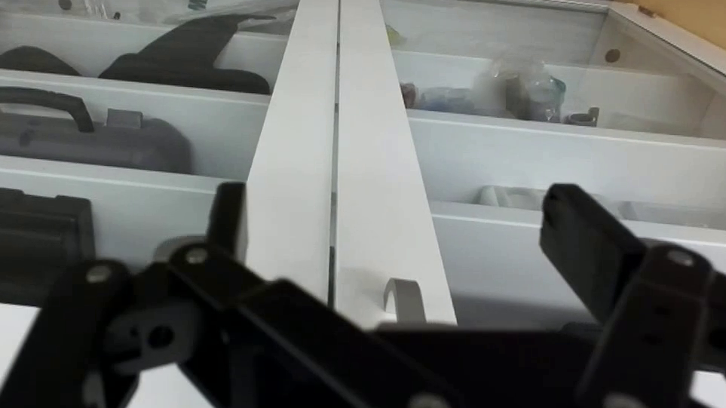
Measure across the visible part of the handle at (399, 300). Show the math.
Real size ≈ 2.0 cm
Endpoints: (384, 300), (421, 300)
Size in the image = 421 - 384 = 37 px
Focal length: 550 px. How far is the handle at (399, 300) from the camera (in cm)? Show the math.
Distance = focal length * real size / size in the image = 550 * 2.0 / 37 = 29.7 cm
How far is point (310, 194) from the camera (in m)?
0.41
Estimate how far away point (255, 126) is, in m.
0.69
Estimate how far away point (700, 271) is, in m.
0.11
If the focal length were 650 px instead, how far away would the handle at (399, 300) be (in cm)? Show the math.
Distance = focal length * real size / size in the image = 650 * 2.0 / 37 = 35.1 cm
